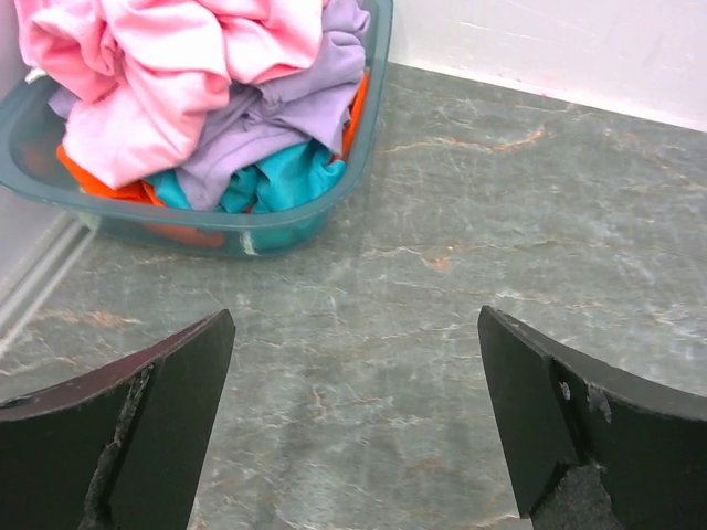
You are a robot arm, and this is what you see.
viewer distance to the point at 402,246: 34.4cm
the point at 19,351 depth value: 27.2cm
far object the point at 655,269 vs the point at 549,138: the point at 549,138
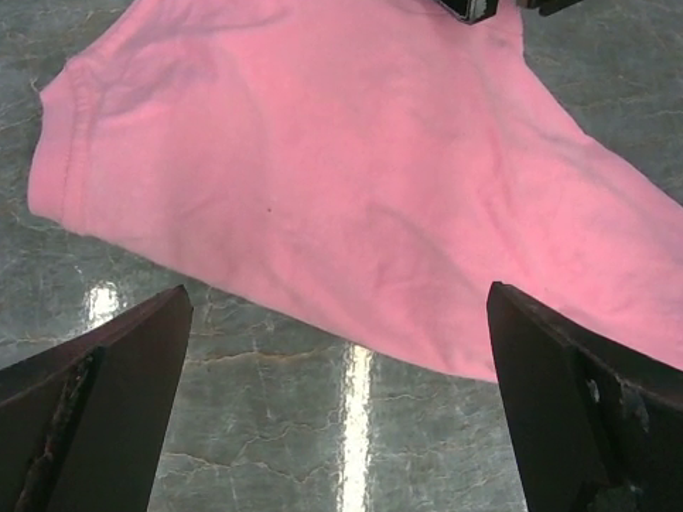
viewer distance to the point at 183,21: 29.8cm
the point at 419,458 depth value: 32.2cm
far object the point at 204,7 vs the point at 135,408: the point at 204,7
